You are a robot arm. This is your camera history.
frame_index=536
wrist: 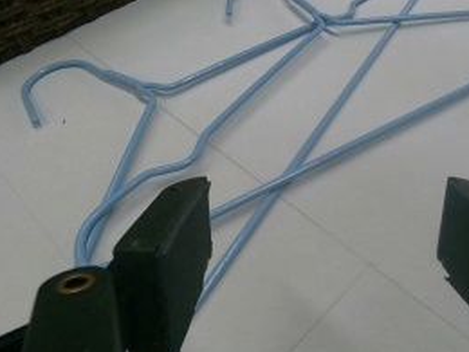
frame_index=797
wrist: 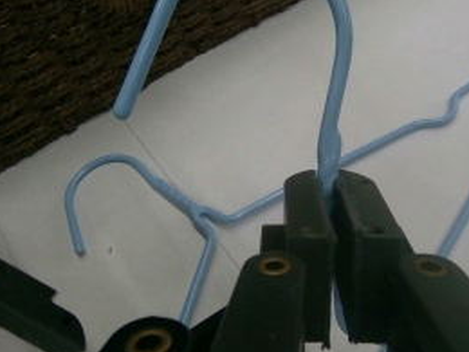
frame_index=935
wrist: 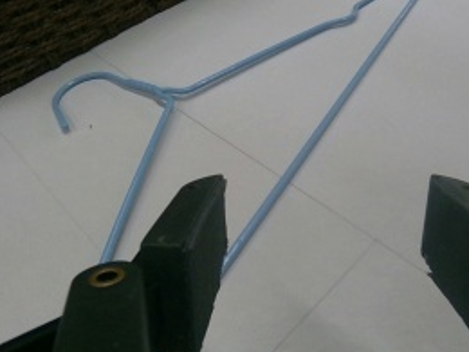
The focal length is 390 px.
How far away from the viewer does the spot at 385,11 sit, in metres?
around 0.305 m

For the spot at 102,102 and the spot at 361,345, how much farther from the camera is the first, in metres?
around 0.148 m

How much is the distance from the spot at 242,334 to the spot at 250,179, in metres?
around 0.085 m

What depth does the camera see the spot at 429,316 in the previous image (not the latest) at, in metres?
around 0.055 m

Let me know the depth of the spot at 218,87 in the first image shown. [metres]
around 0.257 m

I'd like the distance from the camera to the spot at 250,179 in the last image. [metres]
around 0.216 m

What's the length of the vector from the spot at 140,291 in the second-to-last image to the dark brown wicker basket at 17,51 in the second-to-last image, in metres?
around 0.141 m

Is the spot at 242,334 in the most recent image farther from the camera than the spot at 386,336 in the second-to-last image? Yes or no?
yes

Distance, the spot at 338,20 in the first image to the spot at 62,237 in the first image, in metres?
around 0.231 m

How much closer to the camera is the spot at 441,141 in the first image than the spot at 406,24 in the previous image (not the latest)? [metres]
0.077 m

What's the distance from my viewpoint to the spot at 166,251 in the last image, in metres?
around 0.074 m

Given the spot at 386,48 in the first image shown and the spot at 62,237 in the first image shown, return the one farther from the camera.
the spot at 386,48 in the first image shown

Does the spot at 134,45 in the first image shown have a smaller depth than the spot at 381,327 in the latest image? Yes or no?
no

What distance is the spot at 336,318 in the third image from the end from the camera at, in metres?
around 0.151 m

